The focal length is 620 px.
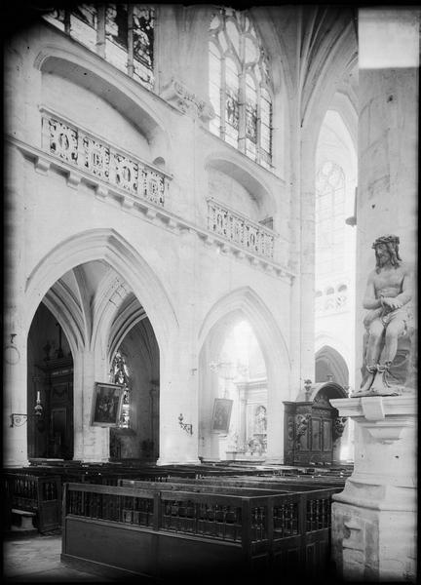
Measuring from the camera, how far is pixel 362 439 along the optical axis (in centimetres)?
491

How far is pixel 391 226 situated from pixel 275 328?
1214 centimetres

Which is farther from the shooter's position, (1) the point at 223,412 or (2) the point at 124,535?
(1) the point at 223,412

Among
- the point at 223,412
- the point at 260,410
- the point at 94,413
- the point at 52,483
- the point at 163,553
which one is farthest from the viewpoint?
the point at 260,410

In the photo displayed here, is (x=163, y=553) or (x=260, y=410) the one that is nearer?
(x=163, y=553)

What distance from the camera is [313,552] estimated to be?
502cm

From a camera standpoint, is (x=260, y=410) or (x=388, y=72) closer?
(x=388, y=72)

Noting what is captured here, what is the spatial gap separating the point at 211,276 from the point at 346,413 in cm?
1014

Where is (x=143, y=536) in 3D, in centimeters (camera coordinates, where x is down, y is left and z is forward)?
(194, 53, 491)

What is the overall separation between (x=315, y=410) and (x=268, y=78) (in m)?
9.70

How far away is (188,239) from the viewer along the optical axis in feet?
46.1

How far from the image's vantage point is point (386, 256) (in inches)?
193

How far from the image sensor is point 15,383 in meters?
10.2

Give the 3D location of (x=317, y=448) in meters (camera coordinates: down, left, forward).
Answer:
(3.99, -2.72, 15.78)

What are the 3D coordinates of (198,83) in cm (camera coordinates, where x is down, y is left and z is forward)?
(-510, 30, 1511)

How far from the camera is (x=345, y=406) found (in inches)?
190

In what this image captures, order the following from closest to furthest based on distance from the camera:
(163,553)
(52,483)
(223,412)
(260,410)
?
(163,553) → (52,483) → (223,412) → (260,410)

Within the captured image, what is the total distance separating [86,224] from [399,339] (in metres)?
8.30

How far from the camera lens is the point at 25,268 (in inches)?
419

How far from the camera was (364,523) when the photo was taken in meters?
4.61

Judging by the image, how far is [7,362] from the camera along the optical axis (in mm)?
9977

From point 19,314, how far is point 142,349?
36.5 ft

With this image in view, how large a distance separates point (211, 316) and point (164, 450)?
135 inches
